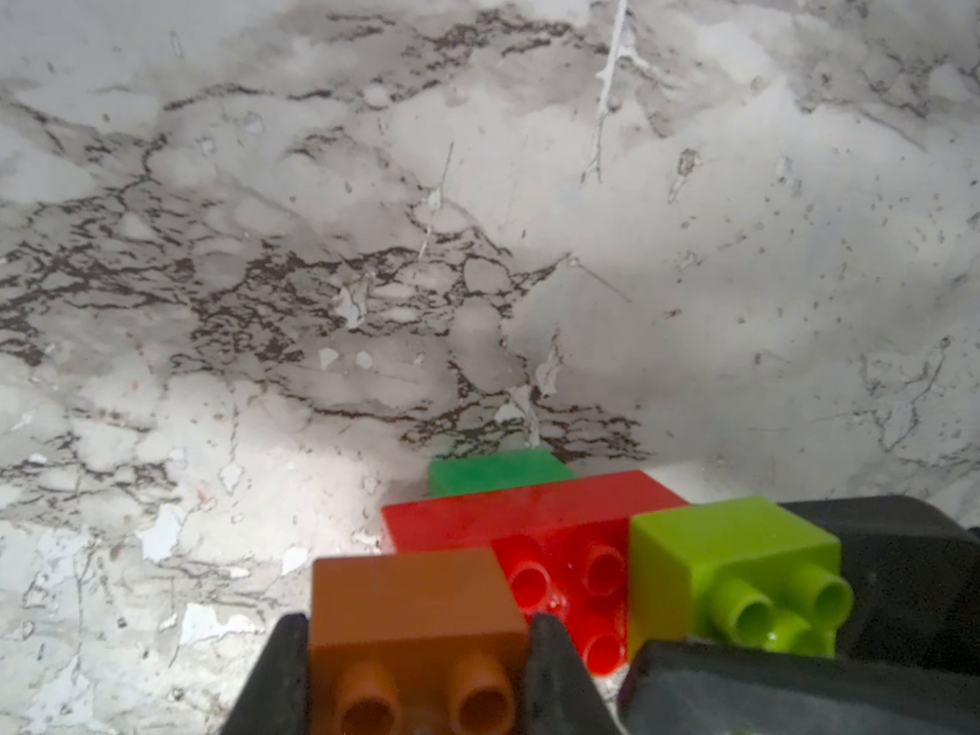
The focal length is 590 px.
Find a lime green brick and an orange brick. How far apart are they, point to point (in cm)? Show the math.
Lime green brick: pixel (734, 567), depth ~ 10.0 cm
Orange brick: pixel (418, 625), depth ~ 7.7 cm
Difference in the image plane ~ 5.4 cm
Depth difference = 10.0 - 7.7 = 2.3 cm
Straight-line distance = sqrt(difference in the image plane**2 + depth difference**2) = sqrt(5.4**2 + 2.3**2) = 5.9 cm
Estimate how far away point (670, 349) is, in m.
0.17
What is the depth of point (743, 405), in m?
0.17
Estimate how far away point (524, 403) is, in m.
0.16
